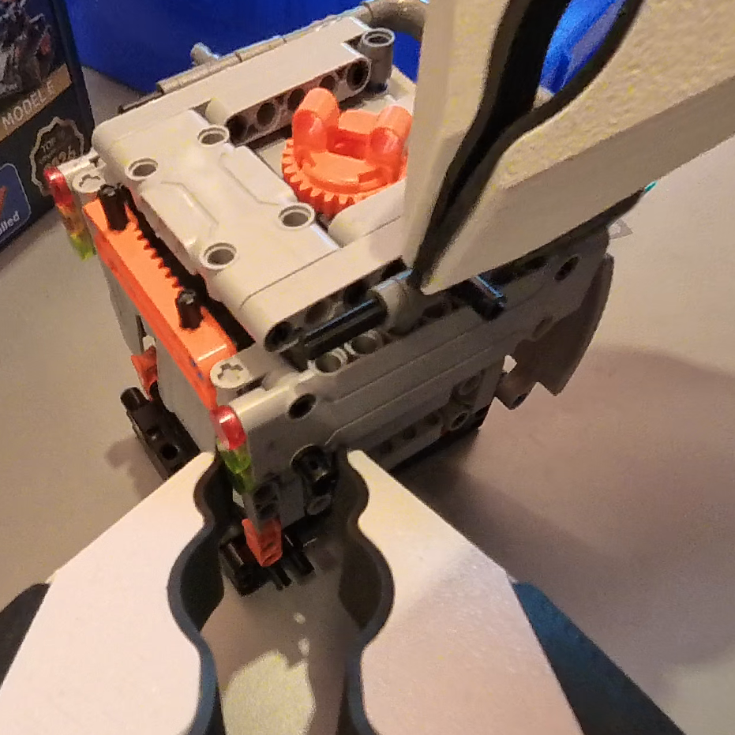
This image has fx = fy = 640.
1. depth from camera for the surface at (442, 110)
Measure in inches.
The surface at (442, 110) sits about 3.8 in away.
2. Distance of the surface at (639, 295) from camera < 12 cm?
no
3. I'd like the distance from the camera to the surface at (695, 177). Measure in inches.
Looks like 13.0 in.
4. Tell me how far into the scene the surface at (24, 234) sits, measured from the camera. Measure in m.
The surface at (24, 234) sits about 0.274 m away.
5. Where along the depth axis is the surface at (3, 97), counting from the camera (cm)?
24.2 cm.
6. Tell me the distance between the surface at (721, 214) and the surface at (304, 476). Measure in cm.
Around 25.8 cm, point to point.
